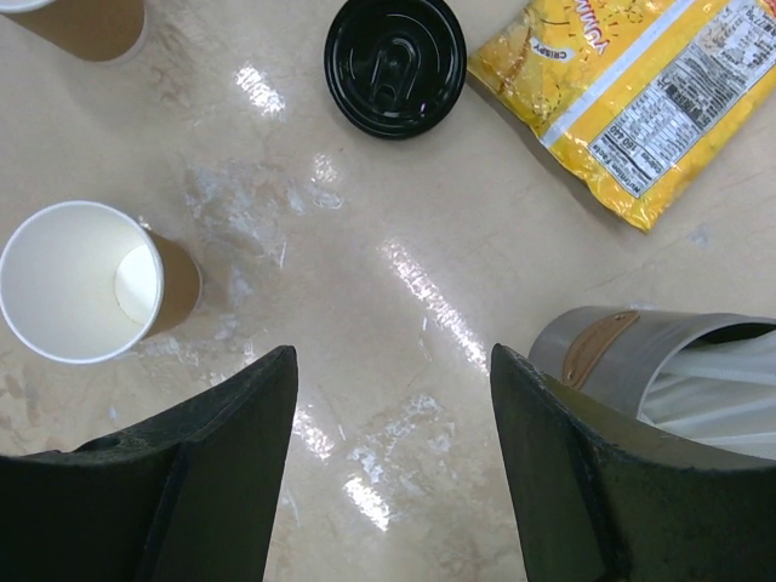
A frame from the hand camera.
If the kraft cup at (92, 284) is struck on the side facing toward the black lid, which way does it get knocked from the camera's view, left or right?
[A] left
[B] right
A
If an outpainting tool extended the scene outward past the black lid, away from the kraft cup, which border would grow, left or right?
[A] right
[B] left
A
If the yellow chip bag at (634, 90) were pushed directly away from the centre of the photo, which way would it move in the image, right or left?
[A] right
[B] left
A
Suppose the yellow chip bag at (634, 90) and a cup placed at the exact middle of the image trade positions. Which way does the yellow chip bag at (634, 90) travel, left or right?
[A] right
[B] left
B
